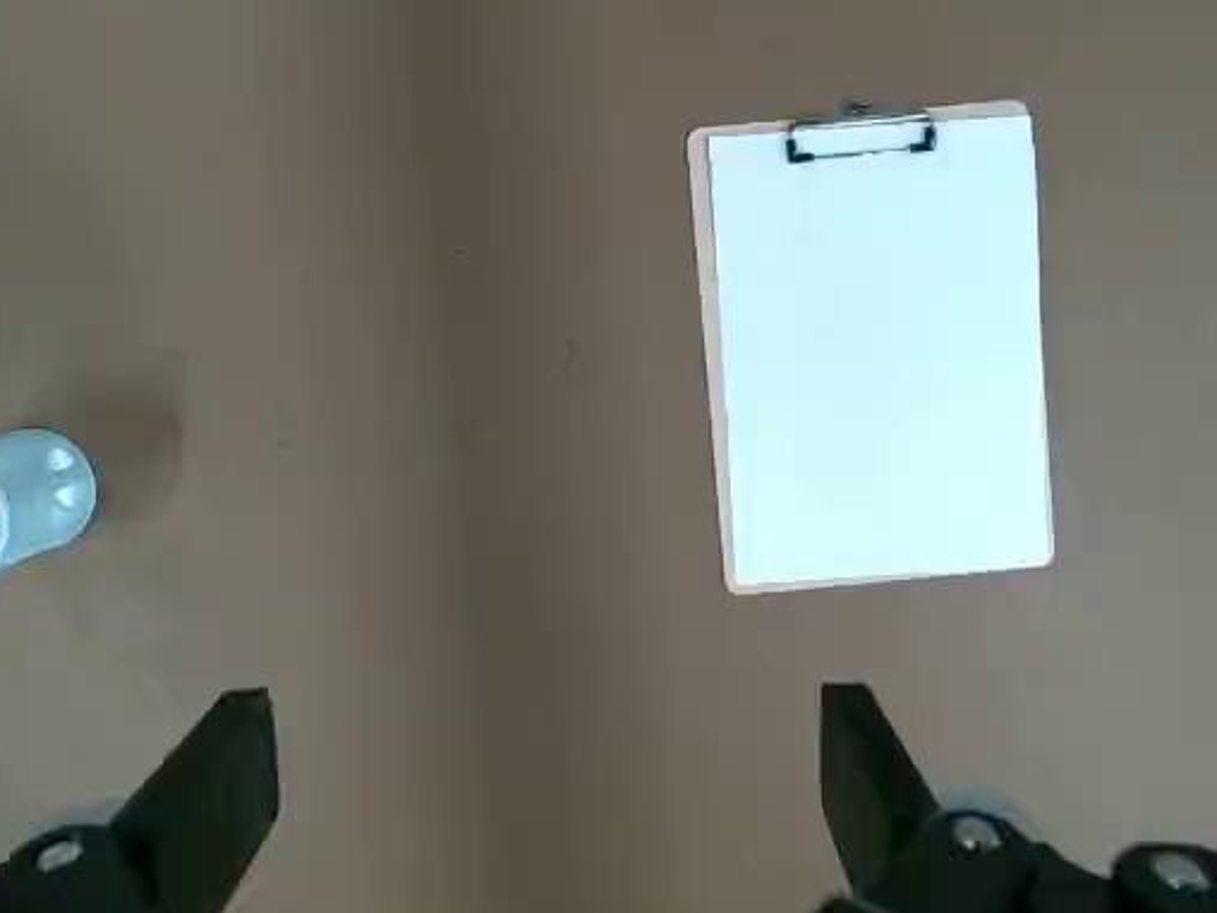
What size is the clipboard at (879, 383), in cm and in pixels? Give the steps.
True span ≈ 31.6 cm
Edges: (857, 106), (896, 579)
Apparent span = √((896 - 857)² + (579 - 106)²) = 475 px
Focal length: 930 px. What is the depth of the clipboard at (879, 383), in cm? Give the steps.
Depth = focal length × true span / apparent span = 930 × 31.6 / 475 = 61.9 cm
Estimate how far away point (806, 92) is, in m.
0.605
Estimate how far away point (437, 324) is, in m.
0.614
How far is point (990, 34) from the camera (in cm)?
60.2
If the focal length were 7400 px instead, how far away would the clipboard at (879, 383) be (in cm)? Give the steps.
Depth = focal length × true span / apparent span = 7400 × 31.6 / 475 = 492.3 cm
